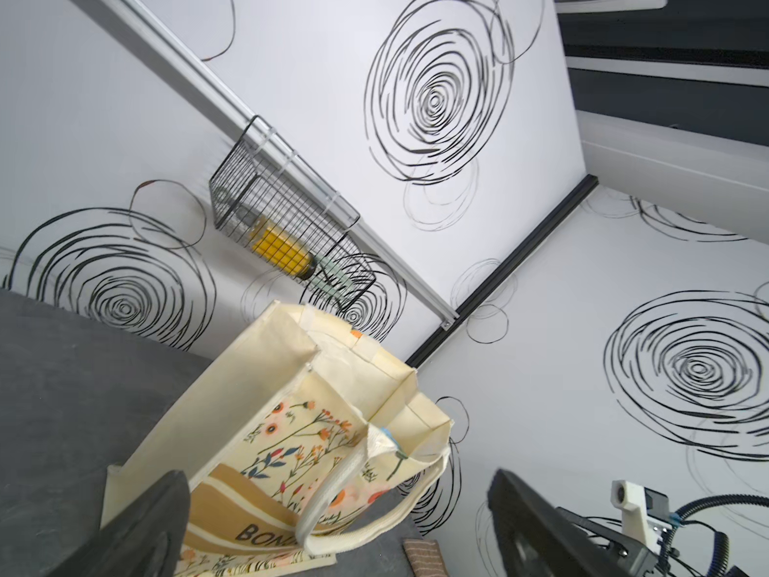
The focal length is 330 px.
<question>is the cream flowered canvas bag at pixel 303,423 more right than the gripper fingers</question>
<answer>Nope</answer>
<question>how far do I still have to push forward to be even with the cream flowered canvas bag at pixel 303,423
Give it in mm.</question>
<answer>In the pointing direction, the distance still to close between the jaws and the cream flowered canvas bag at pixel 303,423 is 157 mm.</answer>
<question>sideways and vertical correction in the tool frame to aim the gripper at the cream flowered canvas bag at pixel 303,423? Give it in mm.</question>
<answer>The sideways and vertical offset from the gripper's axis to the cream flowered canvas bag at pixel 303,423 is 34 mm left and 145 mm down.</answer>
